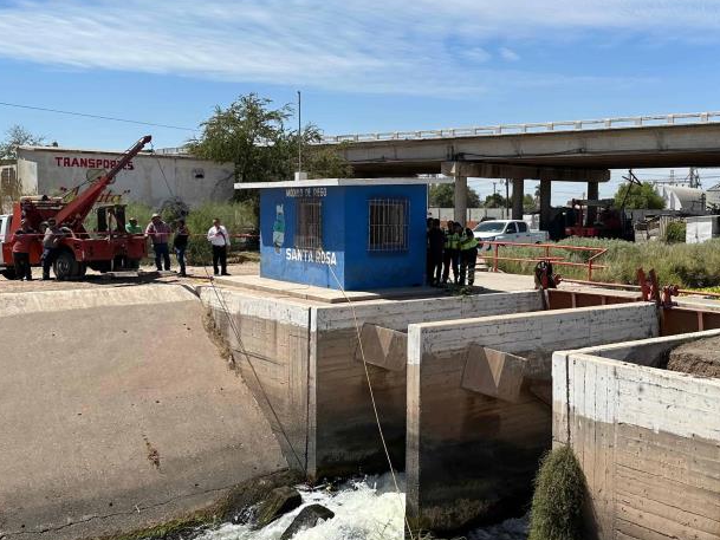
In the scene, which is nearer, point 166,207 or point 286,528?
point 286,528

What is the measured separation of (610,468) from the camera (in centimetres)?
966

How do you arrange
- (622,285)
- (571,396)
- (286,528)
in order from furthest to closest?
(622,285) > (286,528) > (571,396)

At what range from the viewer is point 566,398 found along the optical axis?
10263 millimetres

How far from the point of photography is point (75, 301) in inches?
683

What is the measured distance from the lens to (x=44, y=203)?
22423 millimetres

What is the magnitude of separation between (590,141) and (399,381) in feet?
98.3

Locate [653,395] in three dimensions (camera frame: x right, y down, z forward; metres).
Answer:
(3.35, 1.43, 9.10)

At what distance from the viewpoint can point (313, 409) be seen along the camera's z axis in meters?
14.8

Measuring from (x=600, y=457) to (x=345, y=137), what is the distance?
43.2 m

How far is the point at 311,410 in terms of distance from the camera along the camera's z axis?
48.6 ft

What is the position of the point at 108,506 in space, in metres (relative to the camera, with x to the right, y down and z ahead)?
(-3.85, 3.63, 12.96)

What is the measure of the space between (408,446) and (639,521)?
14.0ft

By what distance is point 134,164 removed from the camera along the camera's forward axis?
34725 millimetres

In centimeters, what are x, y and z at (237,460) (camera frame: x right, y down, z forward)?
(-216, 337, 1472)

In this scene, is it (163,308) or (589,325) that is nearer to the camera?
(589,325)

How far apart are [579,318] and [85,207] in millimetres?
13857

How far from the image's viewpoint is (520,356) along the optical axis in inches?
526

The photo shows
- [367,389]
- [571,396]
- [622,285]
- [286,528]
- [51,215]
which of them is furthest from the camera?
[51,215]

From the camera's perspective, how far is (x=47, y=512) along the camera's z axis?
12538mm

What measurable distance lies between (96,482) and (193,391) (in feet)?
9.55

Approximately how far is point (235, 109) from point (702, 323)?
28965 mm

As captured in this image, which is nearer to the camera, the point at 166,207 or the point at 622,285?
the point at 622,285
